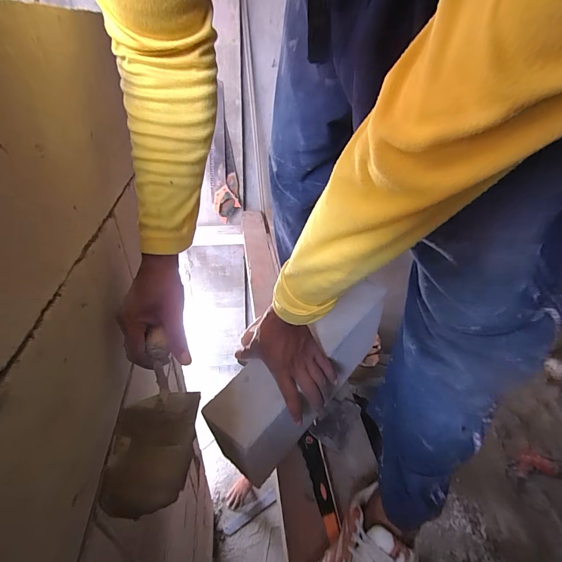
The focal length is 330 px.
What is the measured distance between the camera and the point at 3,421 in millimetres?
198

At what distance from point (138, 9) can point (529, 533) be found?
228.9cm

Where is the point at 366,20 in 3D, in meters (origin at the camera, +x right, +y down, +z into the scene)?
(0.089, -0.278, 0.385)

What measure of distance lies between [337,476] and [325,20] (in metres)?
0.697

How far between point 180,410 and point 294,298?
0.189 meters

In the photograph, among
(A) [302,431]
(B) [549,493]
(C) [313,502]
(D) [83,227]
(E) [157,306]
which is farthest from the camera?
(B) [549,493]

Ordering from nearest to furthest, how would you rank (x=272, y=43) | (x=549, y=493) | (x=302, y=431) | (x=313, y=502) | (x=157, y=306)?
1. (x=157, y=306)
2. (x=313, y=502)
3. (x=302, y=431)
4. (x=272, y=43)
5. (x=549, y=493)

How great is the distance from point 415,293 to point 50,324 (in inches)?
15.58

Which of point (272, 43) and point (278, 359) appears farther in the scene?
point (272, 43)

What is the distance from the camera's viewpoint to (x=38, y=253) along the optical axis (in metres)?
0.259

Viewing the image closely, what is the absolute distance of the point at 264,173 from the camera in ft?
5.010

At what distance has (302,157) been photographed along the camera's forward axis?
0.527 m

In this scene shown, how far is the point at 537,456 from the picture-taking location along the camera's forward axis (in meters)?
1.849

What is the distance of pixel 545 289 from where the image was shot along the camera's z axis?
14.74 inches

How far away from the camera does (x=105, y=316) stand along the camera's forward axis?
38.4 cm

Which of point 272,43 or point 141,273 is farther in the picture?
point 272,43

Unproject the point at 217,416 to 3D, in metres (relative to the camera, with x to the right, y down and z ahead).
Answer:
(-0.097, 0.206, 0.469)

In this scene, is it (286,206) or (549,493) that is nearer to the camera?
(286,206)

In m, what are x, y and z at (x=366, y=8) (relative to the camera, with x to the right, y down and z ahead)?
(0.088, -0.288, 0.382)

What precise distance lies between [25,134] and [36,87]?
0.053 metres

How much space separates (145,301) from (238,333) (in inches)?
70.05

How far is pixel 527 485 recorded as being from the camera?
1.745 meters

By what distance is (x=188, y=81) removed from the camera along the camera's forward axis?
359mm
